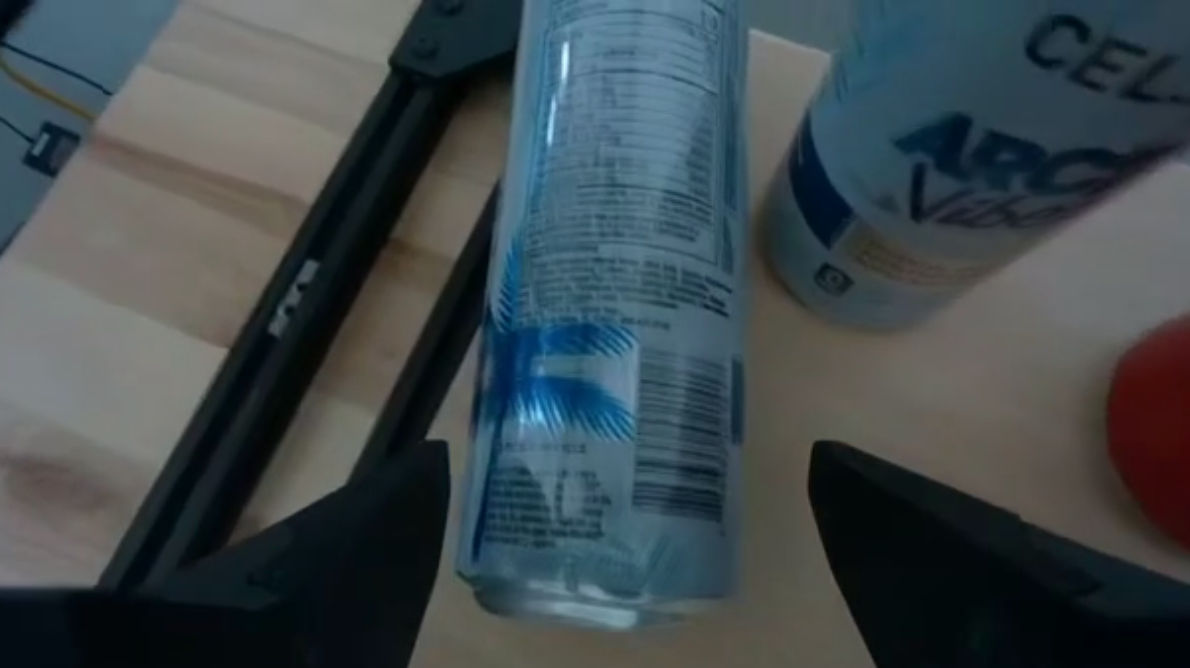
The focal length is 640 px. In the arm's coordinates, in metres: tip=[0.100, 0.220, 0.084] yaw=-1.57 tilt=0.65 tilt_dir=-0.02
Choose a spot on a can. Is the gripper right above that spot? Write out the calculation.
Can: pixel (609, 319)
Spot straight below the gripper: (640, 472)
Offset right in the image: about -0.006 m
Offset up in the image: about 0.027 m
Image right, in the arm's axes = (cos(yaw), sin(yaw)) = (cos(-1.57), sin(-1.57)) = (0.001, -1.000)
Image up, in the arm's axes = (-sin(yaw), cos(yaw)) = (1.000, 0.001)
Move = offset right * image right + offset up * image up = -0.006 * (0.001, -1.000) + 0.027 * (1.000, 0.001) = (0.027, 0.006) m
Target = tip + move = (0.100, 0.220) + (0.027, 0.006) = (0.127, 0.226) m
Distance to move = sqrt(0.027^2 + 0.006^2) = 0.028 m
Lined up (within 0.02 m)? 0.028 >= 0.02, so no
